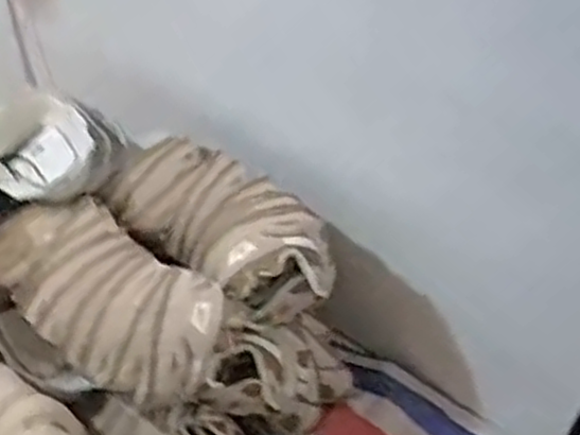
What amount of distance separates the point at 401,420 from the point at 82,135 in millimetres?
573

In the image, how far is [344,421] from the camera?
3.488ft

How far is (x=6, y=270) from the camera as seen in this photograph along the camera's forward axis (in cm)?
95.4

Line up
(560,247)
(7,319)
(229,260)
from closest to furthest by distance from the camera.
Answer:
(560,247) < (229,260) < (7,319)

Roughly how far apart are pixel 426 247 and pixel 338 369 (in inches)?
8.67

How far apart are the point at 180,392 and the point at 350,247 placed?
36.3 centimetres

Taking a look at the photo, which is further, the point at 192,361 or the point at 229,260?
the point at 229,260

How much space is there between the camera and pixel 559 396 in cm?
101.7

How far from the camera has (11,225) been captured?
95.5 centimetres

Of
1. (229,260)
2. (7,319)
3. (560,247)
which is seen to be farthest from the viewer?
(7,319)

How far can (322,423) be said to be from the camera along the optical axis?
1.052 meters

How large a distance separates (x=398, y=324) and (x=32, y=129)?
587 mm

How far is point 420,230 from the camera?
96.3 cm

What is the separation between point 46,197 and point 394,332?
1.697 ft

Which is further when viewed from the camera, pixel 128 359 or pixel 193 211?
pixel 193 211

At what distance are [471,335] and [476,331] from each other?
17 mm

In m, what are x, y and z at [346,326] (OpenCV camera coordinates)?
(0.081, 0.163, 1.196)

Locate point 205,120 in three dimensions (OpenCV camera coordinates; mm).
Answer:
(-123, -139, 1142)

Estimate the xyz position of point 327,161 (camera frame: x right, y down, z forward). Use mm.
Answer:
(43, -68, 1007)

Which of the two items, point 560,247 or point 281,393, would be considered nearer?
point 560,247

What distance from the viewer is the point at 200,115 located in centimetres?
113.9

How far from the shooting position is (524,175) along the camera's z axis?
759 mm

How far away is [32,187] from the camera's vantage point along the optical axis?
103.9 cm
